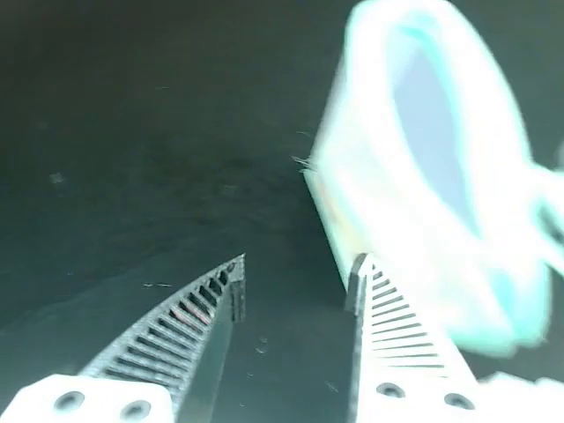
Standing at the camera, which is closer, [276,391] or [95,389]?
[95,389]

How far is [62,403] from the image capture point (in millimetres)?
72

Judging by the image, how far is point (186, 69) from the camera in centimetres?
32.8

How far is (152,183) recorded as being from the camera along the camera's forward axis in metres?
0.31

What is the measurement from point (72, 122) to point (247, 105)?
13.6 centimetres

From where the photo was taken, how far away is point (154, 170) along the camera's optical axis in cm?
31.1

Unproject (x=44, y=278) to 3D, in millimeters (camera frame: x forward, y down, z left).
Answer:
(292, 52, 165)

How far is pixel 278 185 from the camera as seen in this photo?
1.062 feet

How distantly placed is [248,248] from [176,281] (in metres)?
0.06

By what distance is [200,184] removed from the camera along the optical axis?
0.31 metres

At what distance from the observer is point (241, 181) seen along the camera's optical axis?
1.048ft

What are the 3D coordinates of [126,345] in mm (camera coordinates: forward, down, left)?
(91, 32, 33)

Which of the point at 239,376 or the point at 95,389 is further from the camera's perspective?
the point at 239,376

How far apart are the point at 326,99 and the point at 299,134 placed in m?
0.04

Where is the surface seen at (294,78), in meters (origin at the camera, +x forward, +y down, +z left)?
(0.339, -0.108, -0.019)

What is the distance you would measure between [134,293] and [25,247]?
86mm

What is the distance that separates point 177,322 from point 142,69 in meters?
0.28

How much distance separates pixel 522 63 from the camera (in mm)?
363

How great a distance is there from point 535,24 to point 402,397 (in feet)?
1.38

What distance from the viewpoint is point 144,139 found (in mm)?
315
